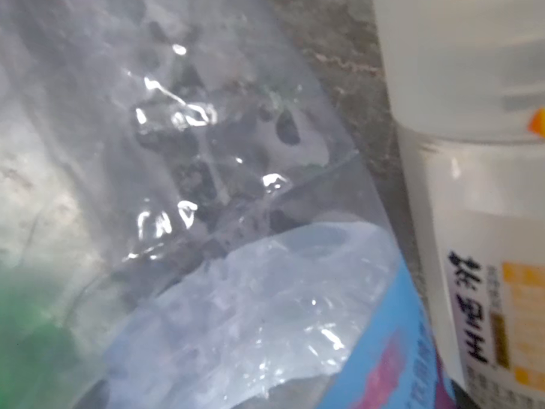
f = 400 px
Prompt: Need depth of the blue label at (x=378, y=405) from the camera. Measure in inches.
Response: 2.5

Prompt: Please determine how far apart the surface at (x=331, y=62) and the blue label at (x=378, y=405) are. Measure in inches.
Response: 2.8

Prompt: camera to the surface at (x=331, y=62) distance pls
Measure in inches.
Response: 3.9

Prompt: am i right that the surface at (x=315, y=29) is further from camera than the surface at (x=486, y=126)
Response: yes

